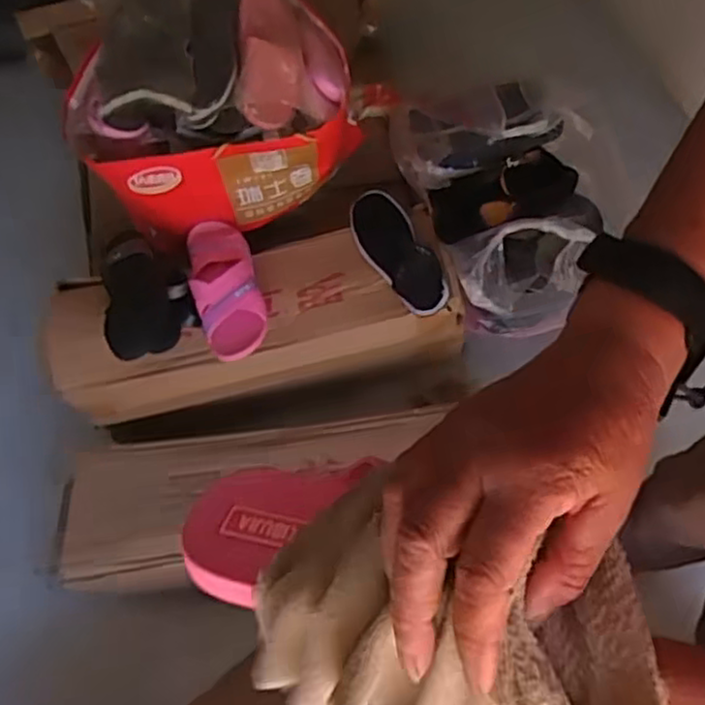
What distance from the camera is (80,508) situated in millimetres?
1091

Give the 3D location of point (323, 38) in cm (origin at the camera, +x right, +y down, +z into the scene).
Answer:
(-4.6, -50.0, 106.1)

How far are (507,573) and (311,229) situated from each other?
43.70 inches

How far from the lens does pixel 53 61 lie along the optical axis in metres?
1.374

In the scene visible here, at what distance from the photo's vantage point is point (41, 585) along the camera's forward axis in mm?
1231

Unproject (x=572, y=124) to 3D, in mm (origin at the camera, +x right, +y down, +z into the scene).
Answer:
(389, -403, 1171)

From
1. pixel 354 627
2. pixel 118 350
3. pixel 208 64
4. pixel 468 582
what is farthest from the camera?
pixel 118 350

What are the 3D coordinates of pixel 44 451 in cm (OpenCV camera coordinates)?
(-57.0, 17.5, 138.7)

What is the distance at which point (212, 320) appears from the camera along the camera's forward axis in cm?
102.1

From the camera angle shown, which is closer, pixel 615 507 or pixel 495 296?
pixel 615 507

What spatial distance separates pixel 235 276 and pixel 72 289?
0.982 feet

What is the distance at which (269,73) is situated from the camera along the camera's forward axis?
3.239 feet

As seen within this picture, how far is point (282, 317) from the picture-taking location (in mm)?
1108

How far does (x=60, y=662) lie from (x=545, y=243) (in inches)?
38.72

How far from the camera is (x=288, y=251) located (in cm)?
113.9

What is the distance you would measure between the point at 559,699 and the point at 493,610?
49mm

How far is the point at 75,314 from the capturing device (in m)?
1.038

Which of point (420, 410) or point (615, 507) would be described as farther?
point (420, 410)

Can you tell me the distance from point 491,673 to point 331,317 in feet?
2.823

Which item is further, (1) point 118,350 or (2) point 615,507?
(1) point 118,350

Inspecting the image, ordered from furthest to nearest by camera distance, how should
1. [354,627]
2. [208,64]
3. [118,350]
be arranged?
[118,350]
[208,64]
[354,627]

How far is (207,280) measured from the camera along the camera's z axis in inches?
40.22

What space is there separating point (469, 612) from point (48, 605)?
3.708 ft
